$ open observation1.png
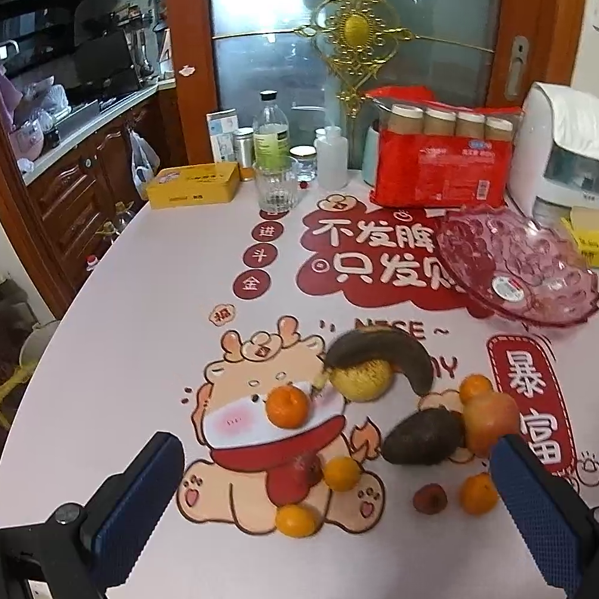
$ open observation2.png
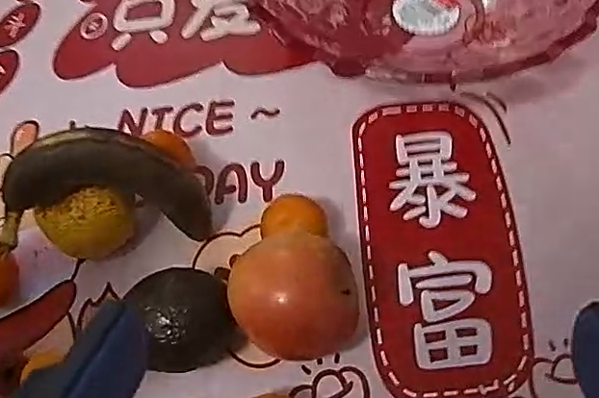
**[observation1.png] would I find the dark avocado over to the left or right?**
right

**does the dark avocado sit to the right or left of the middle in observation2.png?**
left

